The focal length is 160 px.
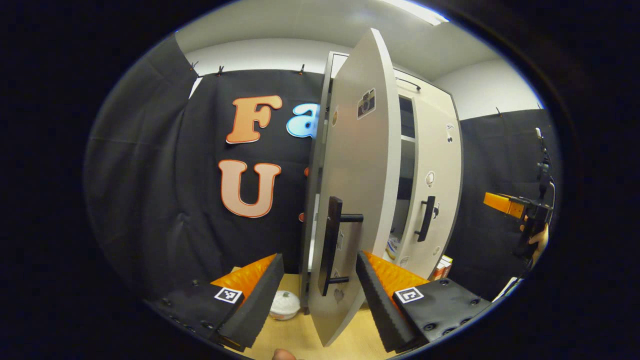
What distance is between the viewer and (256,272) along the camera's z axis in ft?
0.334

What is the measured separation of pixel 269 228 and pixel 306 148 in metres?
0.501

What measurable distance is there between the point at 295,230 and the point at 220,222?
41.6 cm

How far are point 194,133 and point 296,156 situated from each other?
57.4 centimetres

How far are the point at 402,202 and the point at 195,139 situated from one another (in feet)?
3.666

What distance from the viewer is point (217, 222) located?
71.4 cm

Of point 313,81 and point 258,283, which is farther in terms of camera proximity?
point 313,81

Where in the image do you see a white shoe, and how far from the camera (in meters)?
(393,246), 0.472 meters

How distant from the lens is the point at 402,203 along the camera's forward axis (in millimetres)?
716

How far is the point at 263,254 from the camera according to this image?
30.63 inches

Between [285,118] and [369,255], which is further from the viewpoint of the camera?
[285,118]

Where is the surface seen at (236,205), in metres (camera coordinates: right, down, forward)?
(-0.420, 0.137, 0.723)

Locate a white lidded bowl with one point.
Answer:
[284,305]

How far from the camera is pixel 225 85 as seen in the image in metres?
0.640

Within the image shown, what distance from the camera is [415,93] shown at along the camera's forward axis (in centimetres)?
41.6

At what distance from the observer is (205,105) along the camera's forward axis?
61.2cm

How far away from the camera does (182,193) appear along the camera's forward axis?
1.901ft

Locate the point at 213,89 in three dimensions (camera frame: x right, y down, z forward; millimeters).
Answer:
(-603, -596, 615)
